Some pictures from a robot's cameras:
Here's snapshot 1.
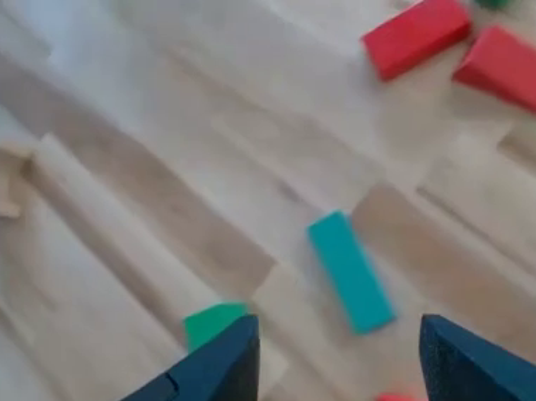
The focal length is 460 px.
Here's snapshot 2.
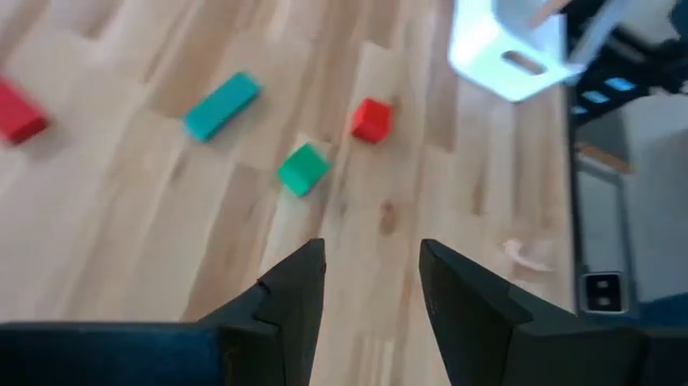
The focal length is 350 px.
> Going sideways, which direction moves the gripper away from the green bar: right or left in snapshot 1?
left
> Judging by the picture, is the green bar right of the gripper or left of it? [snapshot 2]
left
